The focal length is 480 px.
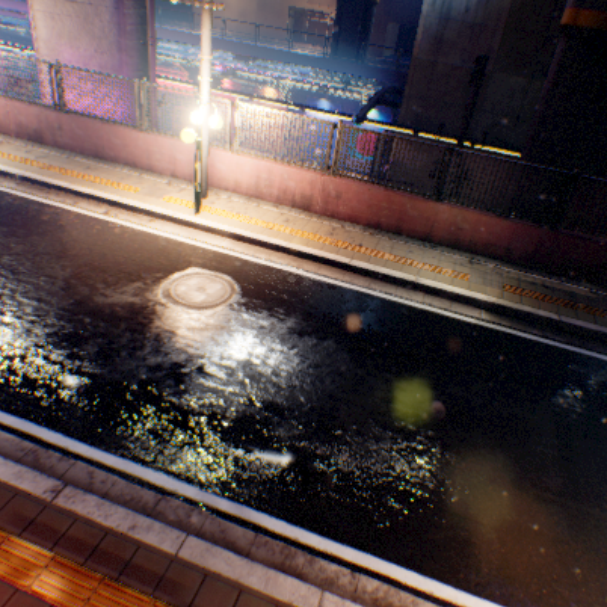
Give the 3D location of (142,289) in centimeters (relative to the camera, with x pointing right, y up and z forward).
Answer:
(-280, 28, 857)

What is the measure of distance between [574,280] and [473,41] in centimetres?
1242

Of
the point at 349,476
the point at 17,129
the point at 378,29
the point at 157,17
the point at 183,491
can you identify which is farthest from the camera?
the point at 157,17

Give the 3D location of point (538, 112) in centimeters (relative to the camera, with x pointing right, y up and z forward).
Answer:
(548, 446, 1082)

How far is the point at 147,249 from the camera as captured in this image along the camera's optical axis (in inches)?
383

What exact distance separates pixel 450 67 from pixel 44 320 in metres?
17.9

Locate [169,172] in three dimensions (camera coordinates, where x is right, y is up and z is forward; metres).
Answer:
(-3.45, 3.42, 12.50)

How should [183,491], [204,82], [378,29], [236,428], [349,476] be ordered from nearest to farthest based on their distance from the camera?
[183,491], [349,476], [236,428], [204,82], [378,29]

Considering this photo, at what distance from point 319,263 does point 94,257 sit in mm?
4363

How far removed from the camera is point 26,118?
13.2 m

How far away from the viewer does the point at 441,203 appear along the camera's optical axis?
34.8 ft

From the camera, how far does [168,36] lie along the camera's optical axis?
34104 mm

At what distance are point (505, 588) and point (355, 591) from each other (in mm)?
1534

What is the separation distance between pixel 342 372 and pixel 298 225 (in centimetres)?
475

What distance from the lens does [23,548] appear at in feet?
14.9

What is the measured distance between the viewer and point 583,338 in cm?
887

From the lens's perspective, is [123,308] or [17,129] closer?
[123,308]

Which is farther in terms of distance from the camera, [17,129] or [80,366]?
[17,129]

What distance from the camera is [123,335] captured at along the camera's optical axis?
746 centimetres

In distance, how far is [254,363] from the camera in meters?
7.29

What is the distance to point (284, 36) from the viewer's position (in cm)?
5076

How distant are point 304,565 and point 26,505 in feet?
9.03

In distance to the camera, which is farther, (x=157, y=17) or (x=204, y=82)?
(x=157, y=17)
